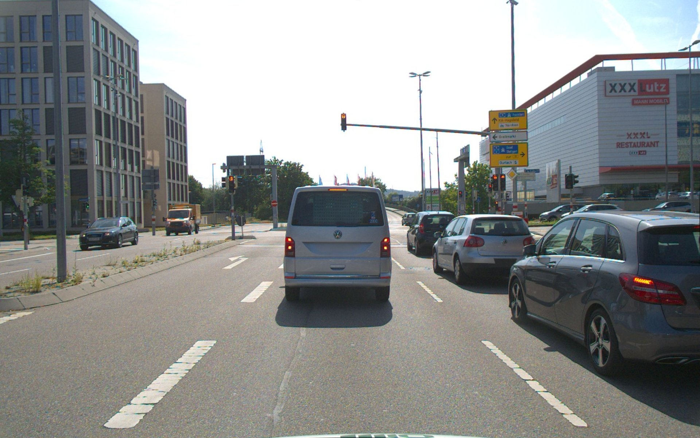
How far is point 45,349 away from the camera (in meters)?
6.71

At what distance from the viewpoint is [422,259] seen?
1927cm

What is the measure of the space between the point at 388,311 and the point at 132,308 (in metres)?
4.07

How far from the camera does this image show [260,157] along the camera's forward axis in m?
56.5

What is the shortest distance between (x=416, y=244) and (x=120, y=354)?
15821mm

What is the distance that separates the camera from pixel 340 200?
9830 millimetres

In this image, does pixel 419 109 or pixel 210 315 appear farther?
pixel 419 109

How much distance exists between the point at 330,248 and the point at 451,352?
367cm

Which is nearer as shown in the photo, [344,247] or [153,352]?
[153,352]

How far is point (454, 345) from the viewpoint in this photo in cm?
683

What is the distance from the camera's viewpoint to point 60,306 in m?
9.68

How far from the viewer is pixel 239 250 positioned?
23.0 metres

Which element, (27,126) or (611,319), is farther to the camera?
(27,126)

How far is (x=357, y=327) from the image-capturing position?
8.07 m

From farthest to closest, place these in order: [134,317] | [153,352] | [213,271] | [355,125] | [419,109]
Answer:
[419,109]
[355,125]
[213,271]
[134,317]
[153,352]

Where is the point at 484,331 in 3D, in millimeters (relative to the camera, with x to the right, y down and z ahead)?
(1698, 1456, 7739)

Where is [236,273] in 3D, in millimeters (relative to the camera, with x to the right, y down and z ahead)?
(-3018, 1397, 14869)

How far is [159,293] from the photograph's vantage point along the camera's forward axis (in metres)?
11.2

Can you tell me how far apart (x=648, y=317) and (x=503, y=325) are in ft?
10.0

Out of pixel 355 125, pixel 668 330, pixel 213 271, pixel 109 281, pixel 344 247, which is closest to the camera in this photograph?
pixel 668 330

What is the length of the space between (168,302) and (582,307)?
22.5 ft

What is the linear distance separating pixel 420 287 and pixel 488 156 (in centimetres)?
1960

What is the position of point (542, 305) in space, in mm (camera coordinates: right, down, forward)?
(2744, 1261, 8641)
